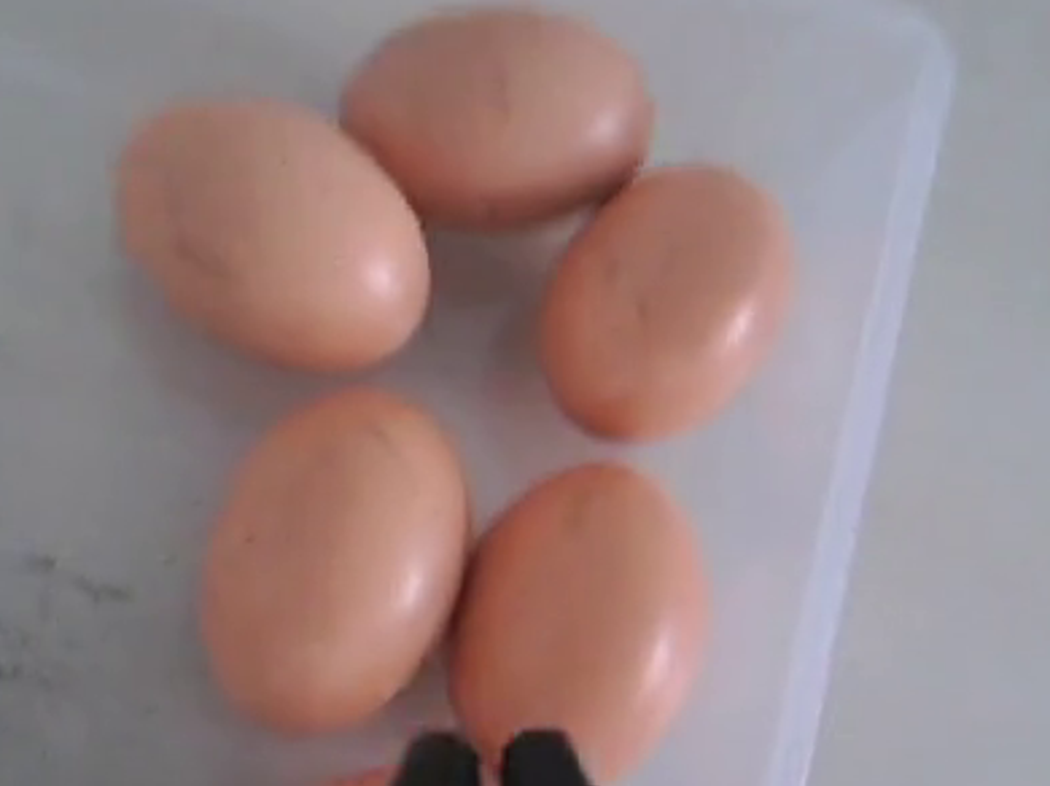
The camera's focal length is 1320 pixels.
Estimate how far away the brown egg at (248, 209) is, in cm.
21.1
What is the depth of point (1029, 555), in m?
0.284
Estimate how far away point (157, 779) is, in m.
0.227
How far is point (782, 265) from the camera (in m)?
0.243
